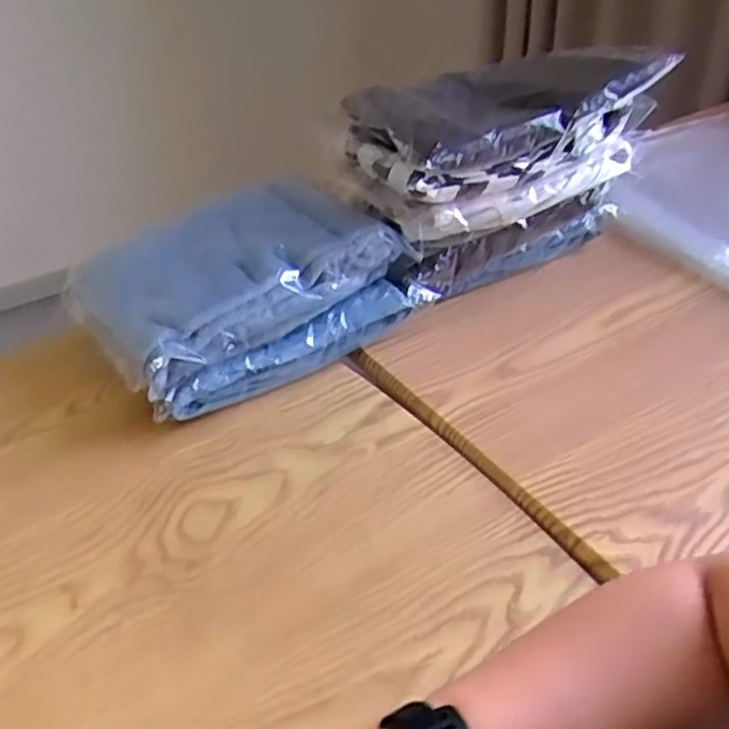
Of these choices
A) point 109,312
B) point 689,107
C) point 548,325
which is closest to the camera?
point 109,312

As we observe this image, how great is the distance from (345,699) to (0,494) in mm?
310

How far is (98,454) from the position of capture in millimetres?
612

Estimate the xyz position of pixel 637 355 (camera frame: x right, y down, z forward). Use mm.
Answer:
(253, -8, 710)

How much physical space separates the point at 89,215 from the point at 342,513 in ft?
3.712

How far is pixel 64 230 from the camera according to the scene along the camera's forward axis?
5.065 feet

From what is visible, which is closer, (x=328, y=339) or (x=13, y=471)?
(x=13, y=471)

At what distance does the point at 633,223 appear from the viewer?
34.68 inches

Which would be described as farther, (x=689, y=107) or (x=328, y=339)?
(x=689, y=107)

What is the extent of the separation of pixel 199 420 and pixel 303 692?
25.8 centimetres

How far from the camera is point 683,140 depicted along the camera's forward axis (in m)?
0.998

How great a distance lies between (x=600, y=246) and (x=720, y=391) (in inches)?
10.46

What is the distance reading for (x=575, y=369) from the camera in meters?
0.691

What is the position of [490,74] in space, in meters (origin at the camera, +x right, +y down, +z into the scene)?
(0.138, -0.320, 0.843)

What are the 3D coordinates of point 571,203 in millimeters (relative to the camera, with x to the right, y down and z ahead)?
(211, -164, 779)

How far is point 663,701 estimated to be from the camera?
13.90 inches

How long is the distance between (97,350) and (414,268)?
0.972 feet

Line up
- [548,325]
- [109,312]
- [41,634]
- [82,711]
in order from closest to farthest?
[82,711]
[41,634]
[109,312]
[548,325]

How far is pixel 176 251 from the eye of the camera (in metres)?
0.693

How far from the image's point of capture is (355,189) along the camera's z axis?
29.59 inches

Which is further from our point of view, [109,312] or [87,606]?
[109,312]

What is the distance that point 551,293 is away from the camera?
79.5 cm

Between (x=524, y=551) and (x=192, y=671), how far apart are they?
0.772 ft
